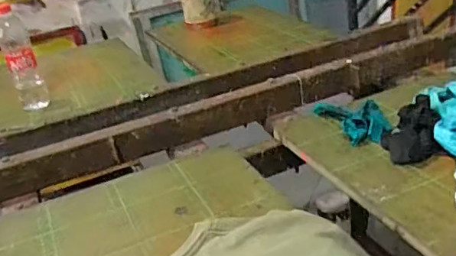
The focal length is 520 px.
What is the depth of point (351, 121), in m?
0.885
